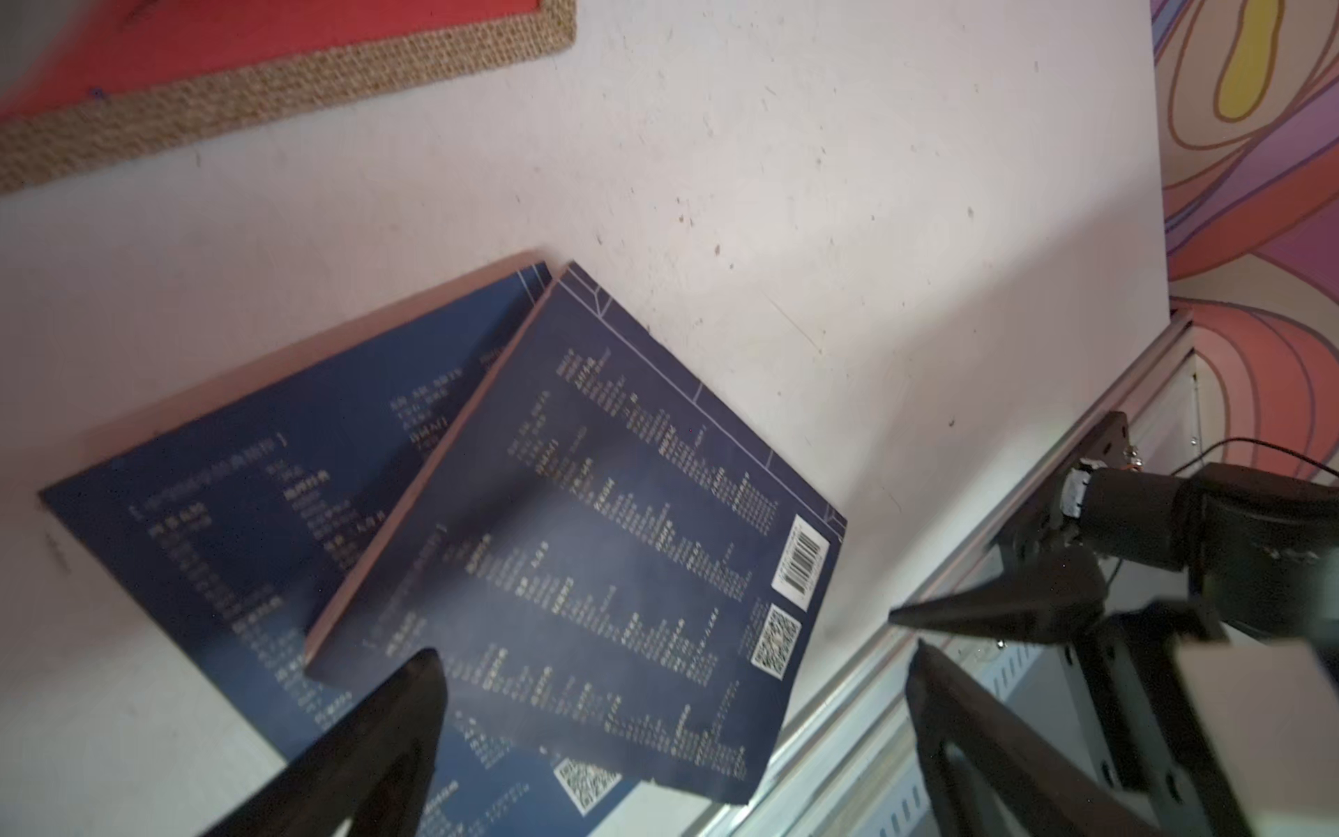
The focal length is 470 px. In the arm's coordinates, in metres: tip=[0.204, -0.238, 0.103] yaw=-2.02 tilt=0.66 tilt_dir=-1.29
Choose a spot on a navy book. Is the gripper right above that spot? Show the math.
Navy book: pixel (602, 550)
Going straight down, the gripper lands at: (561, 560)
Gap right in the image ≈ 0.015 m
Gap up in the image ≈ 0.001 m
Image right, in the arm's axes = (cos(yaw), sin(yaw)) = (cos(-2.02), sin(-2.02)) = (-0.434, -0.901)
Image up, in the arm's axes = (-sin(yaw), cos(yaw)) = (0.901, -0.434)
Move = gap right · image right + gap up · image up = 0.015 · (-0.434, -0.901) + 0.001 · (0.901, -0.434) = (-0.006, -0.014) m
New position = tip + move = (0.204, -0.238) + (-0.006, -0.014) = (0.198, -0.252) m
Length of the move = √((-0.006)² + (-0.014)²) = 0.015 m
Lined up (within 0.02 m)? 0.015 < 0.02, so yes
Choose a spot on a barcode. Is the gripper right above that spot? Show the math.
Barcode: pixel (806, 545)
Going straight down, the gripper lands at: (561, 560)
Gap right in the image ≈ 0.122 m
Gap up in the image ≈ -0.016 m (measured in the arm's xy plane; from this camera angle, the point appears above the landing spot)
Image right, in the arm's axes = (cos(yaw), sin(yaw)) = (cos(-2.02), sin(-2.02)) = (-0.434, -0.901)
Image up, in the arm's axes = (-sin(yaw), cos(yaw)) = (0.901, -0.434)
Move = gap right · image right + gap up · image up = 0.122 · (-0.434, -0.901) + (-0.016) · (0.901, -0.434) = (-0.067, -0.103) m
New position = tip + move = (0.204, -0.238) + (-0.067, -0.103) = (0.137, -0.341) m
Length of the move = √((-0.067)² + (-0.103)²) = 0.123 m
Lined up (within 0.02 m)? 0.123 ≥ 0.02, so no
